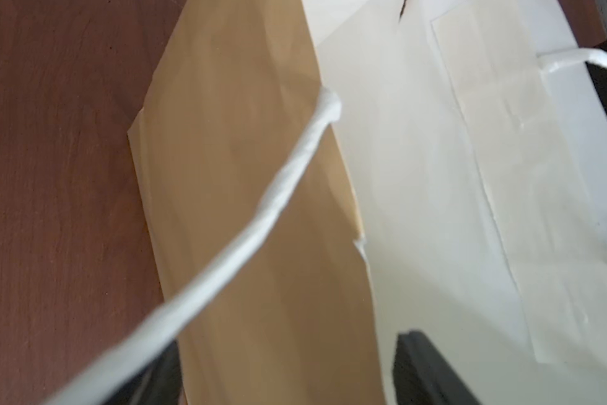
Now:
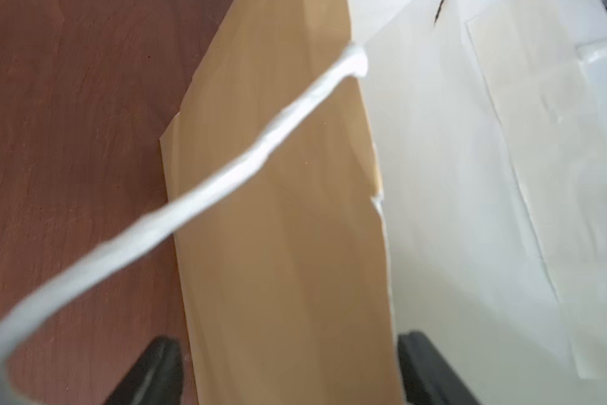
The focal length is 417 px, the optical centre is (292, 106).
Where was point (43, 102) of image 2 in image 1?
[0, 103]
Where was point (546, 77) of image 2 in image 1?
[503, 76]
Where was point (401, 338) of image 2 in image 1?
on the gripper
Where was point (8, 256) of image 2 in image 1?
out of view
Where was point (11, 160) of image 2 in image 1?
out of view
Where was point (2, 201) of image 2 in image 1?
out of view
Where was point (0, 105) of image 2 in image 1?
out of view
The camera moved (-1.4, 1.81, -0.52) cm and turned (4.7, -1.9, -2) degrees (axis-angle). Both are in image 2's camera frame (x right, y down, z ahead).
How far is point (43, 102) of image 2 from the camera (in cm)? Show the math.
Match in image 1: (0, 103)
Lens distortion: small
Corrected for the turn = (0, 103) rotated by (-4.7, 1.9, 2) degrees = (19, 127)
Disparity in y = 127 - 102 = 25 px
Pixels from centre = 127 - 106 = 21 px
Depth = (focal length * move down - pixels from centre * move ahead) / disparity = (417 * 1.81 - 21 * (-0.52)) / 25 = (754.77 - (-10.92)) / 25 = 765.69 / 25 = 30.6 cm
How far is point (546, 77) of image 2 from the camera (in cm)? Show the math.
Match in image 1: (503, 76)
Lens distortion: small
Corrected for the turn = (503, 76) rotated by (-4.7, 1.9, 2) degrees = (521, 118)
Disparity in y = 118 - 77 = 41 px
Pixels from centre = 118 - 106 = 12 px
Depth = (focal length * move down - pixels from centre * move ahead) / disparity = (417 * 1.81 - 12 * (-0.52)) / 41 = (754.77 - (-6.24)) / 41 = 761.01 / 41 = 18.6 cm
